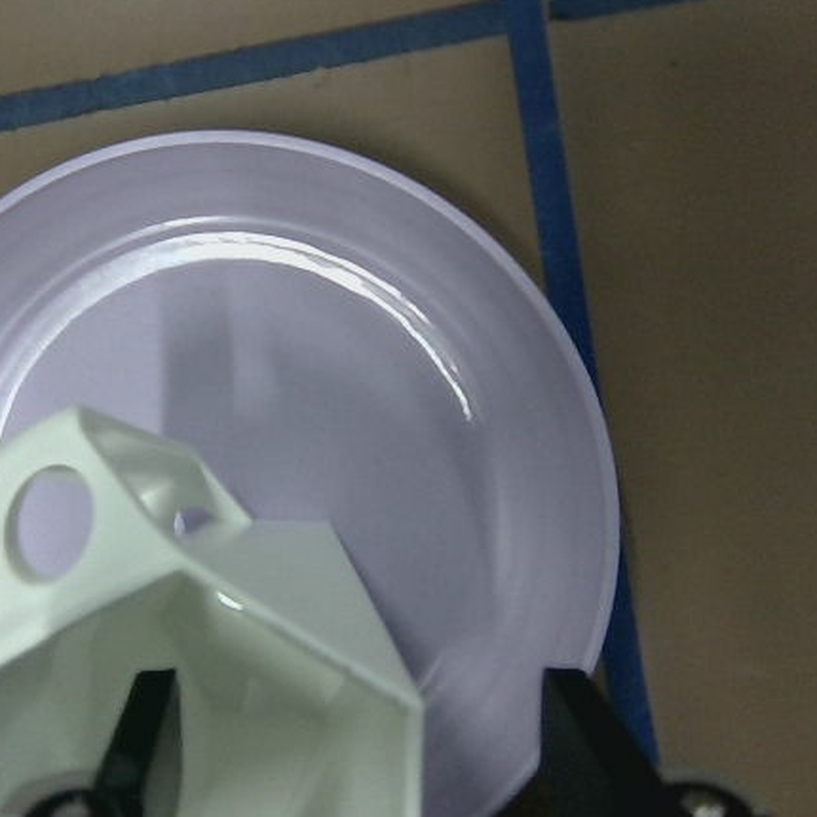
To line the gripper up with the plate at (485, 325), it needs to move 3.4 centimeters right.
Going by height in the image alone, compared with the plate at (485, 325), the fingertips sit lower.
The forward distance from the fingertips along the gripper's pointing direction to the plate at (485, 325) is 6.7 centimeters.
